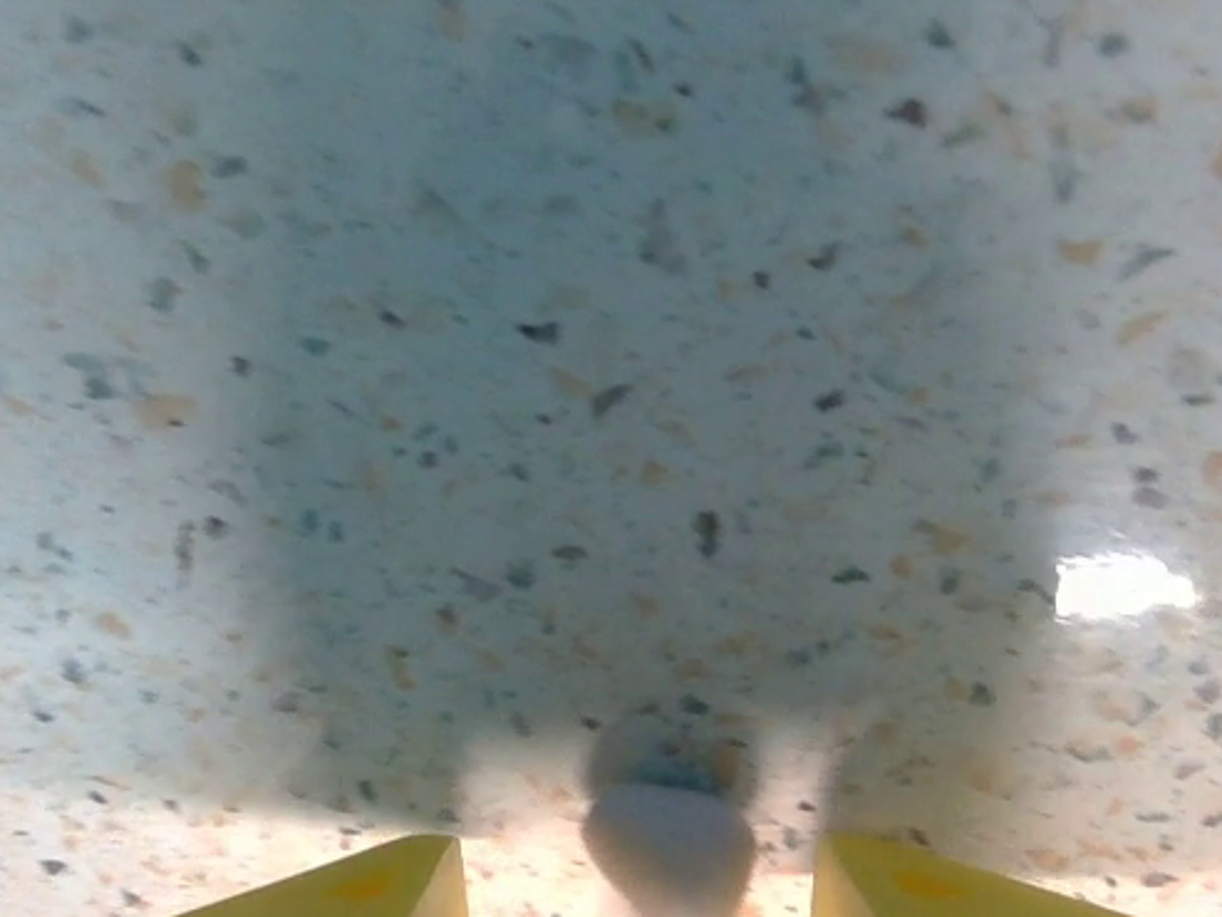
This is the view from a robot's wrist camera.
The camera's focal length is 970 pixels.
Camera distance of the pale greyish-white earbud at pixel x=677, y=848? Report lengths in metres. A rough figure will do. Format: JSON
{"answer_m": 0.09}

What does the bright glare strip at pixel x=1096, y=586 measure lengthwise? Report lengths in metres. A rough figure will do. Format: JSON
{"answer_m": 0.01}

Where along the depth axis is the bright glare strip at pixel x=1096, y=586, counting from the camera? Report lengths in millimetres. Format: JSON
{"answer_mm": 81}

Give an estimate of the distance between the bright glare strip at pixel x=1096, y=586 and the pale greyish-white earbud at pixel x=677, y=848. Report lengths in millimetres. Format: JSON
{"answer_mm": 43}

